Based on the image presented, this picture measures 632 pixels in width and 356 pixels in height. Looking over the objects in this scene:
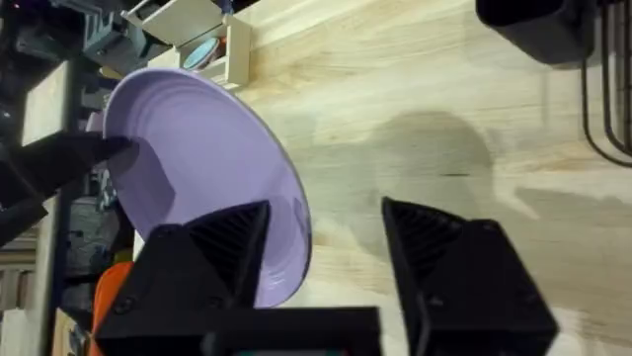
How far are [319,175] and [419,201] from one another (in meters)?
0.153

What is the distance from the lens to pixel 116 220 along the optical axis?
2991 millimetres

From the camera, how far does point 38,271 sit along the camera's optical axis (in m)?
2.116

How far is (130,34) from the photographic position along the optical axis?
1.570 m

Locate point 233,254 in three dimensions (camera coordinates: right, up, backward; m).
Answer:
(-0.036, -0.034, -0.150)

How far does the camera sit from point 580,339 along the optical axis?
0.969 feet

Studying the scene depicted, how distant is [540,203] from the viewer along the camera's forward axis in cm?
32.3

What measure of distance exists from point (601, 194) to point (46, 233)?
2594 mm

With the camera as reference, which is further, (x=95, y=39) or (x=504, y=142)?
(x=95, y=39)

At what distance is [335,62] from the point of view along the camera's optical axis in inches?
19.75

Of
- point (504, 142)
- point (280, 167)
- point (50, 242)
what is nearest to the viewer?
point (280, 167)

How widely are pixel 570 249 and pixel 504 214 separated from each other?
5.9 centimetres

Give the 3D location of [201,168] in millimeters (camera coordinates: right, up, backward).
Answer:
(-84, 3, -257)

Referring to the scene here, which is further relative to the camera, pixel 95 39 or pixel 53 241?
pixel 95 39

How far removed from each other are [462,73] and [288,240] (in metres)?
0.275

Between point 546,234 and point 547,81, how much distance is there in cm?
13.8

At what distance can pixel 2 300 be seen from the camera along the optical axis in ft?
6.659

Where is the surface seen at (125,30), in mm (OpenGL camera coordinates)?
(-2059, 1513, -3817)

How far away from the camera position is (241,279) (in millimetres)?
137

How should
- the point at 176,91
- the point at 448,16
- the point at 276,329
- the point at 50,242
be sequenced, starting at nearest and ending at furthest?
the point at 276,329 → the point at 176,91 → the point at 448,16 → the point at 50,242

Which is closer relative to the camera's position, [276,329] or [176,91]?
[276,329]

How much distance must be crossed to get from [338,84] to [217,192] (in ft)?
0.946

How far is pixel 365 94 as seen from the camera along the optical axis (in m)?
0.463
